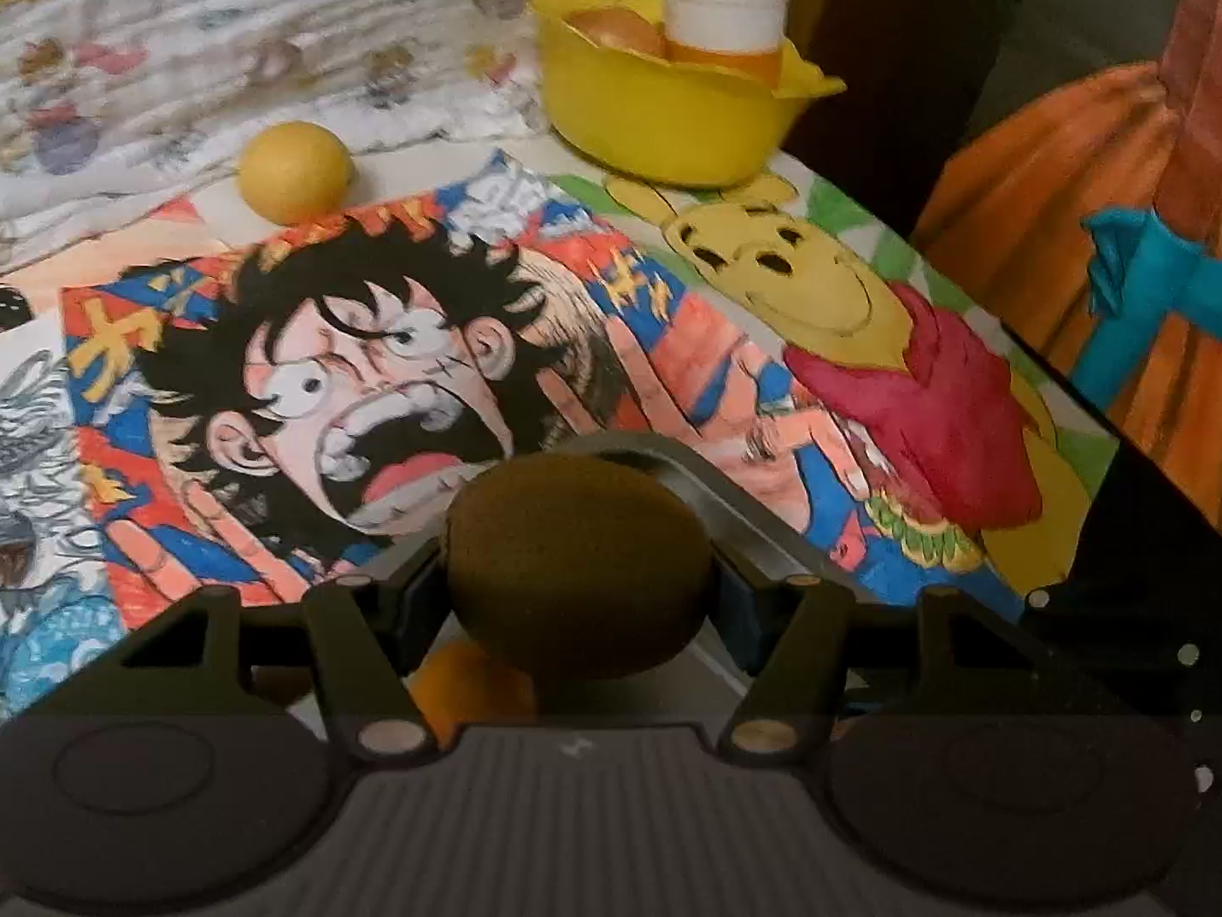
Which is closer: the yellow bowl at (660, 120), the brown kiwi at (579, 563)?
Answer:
The brown kiwi is closer to the camera.
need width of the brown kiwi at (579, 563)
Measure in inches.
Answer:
It's about 2.2 in across.
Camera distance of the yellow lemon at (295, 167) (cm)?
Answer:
The yellow lemon at (295, 167) sits about 27.8 cm away.
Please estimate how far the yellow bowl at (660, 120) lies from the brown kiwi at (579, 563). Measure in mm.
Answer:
Close to 307 mm.
